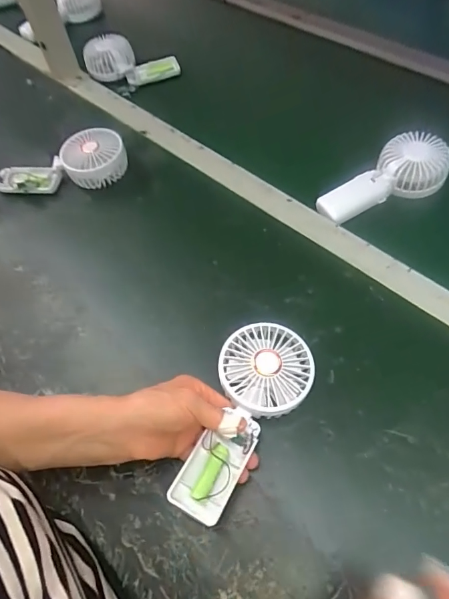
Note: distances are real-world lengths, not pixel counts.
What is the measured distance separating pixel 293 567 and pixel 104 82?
78.6cm

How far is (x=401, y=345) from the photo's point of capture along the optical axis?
423 millimetres

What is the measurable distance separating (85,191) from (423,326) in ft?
1.58

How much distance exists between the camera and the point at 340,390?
40.5 cm

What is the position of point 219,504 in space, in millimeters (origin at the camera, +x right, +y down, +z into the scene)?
(-4, 163, 324)

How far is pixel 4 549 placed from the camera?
24.4 cm

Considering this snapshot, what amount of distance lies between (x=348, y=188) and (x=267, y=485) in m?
0.37

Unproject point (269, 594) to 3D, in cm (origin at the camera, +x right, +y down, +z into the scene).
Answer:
(3.6, 23.4, 32.3)

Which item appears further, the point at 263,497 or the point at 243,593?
the point at 263,497

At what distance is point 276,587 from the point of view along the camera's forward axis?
1.067ft

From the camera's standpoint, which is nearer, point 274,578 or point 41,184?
point 274,578

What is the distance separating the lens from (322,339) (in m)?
0.43

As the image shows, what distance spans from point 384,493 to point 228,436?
146mm

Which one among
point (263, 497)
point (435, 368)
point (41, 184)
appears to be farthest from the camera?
point (41, 184)

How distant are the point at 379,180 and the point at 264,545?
44.6 centimetres

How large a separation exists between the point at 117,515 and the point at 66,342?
0.659 feet

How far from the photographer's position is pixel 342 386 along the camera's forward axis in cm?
40.8

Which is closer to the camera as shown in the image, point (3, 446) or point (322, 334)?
point (3, 446)

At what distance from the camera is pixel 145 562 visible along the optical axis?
1.125 feet

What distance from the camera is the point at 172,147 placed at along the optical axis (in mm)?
635

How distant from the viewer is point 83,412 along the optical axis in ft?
1.10

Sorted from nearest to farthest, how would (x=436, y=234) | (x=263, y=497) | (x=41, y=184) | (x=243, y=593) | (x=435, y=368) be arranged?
(x=243, y=593) < (x=263, y=497) < (x=435, y=368) < (x=41, y=184) < (x=436, y=234)

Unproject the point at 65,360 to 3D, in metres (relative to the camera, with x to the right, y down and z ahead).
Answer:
(-0.180, 0.069, 0.462)
